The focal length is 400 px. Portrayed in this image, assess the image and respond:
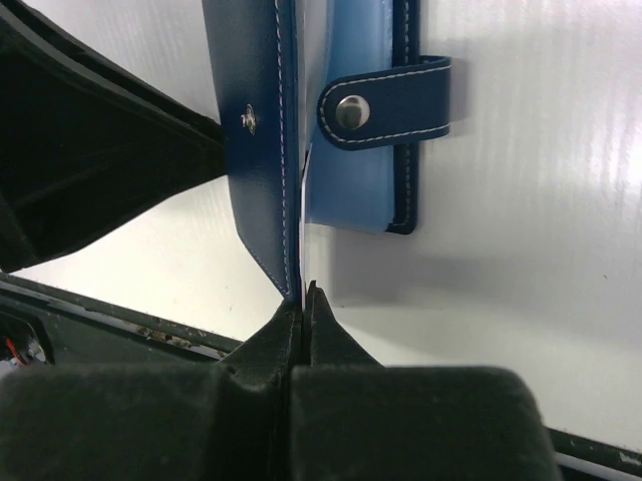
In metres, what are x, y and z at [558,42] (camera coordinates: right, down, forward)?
(0.063, -0.054, 0.105)

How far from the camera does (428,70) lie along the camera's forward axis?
106mm

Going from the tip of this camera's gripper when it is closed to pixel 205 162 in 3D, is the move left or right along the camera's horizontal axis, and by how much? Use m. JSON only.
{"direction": "left", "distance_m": 0.040}

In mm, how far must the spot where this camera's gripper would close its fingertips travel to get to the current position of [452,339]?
63

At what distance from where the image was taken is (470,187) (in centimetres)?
13.2

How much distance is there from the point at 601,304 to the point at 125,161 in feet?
0.539

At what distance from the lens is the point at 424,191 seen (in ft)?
0.461

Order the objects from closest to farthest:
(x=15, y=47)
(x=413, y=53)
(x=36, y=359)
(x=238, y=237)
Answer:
(x=15, y=47) → (x=413, y=53) → (x=238, y=237) → (x=36, y=359)

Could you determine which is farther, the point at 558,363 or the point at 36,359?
the point at 36,359

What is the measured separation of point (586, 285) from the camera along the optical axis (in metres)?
0.127

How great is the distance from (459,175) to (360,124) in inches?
1.71

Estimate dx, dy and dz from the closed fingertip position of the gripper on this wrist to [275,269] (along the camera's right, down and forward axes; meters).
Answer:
(-0.009, -0.011, -0.023)

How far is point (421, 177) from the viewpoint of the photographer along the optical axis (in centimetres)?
13.9

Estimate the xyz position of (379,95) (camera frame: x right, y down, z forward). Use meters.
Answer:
(0.015, -0.040, 0.107)

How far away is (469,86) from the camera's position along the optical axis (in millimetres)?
120

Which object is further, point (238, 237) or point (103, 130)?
point (238, 237)

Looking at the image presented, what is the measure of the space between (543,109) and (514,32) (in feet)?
0.076

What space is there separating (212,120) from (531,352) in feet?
0.519

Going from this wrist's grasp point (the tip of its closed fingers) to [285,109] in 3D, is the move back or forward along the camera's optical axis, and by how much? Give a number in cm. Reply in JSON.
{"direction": "back", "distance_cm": 5.5}

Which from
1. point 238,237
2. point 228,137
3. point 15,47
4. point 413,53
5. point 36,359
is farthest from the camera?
point 36,359

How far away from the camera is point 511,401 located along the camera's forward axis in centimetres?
3.2

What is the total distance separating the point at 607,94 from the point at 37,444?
13.5cm

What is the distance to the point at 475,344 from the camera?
0.156 metres

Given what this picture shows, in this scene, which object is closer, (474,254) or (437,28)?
(437,28)

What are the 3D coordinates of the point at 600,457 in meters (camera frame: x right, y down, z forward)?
(0.107, 0.083, 0.150)

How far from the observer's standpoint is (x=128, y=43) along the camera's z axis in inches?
7.07

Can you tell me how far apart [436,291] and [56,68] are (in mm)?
142
